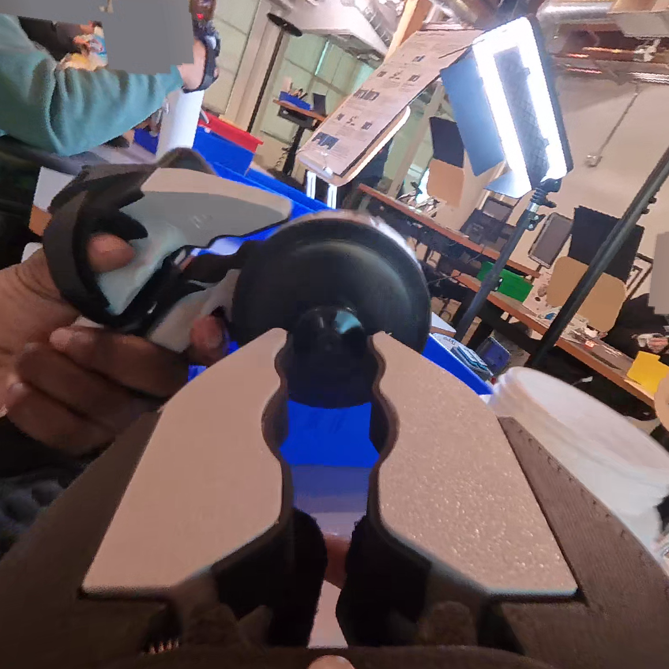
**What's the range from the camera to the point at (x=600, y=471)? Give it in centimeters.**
13.3

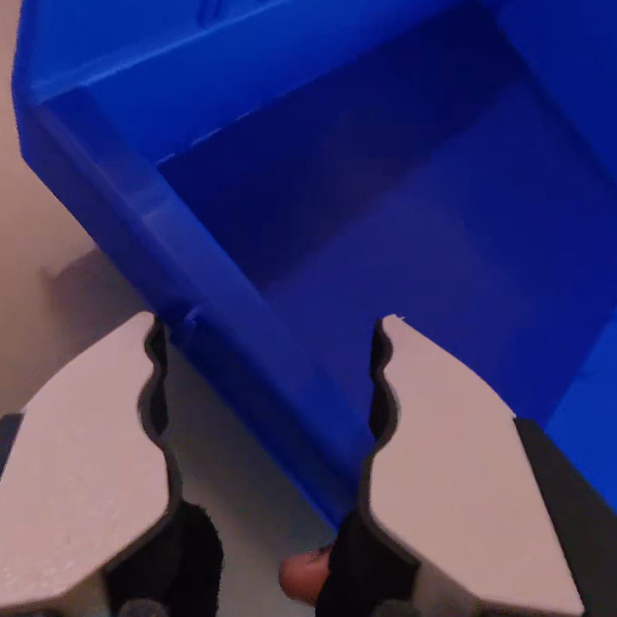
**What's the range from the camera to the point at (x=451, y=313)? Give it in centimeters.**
22.0

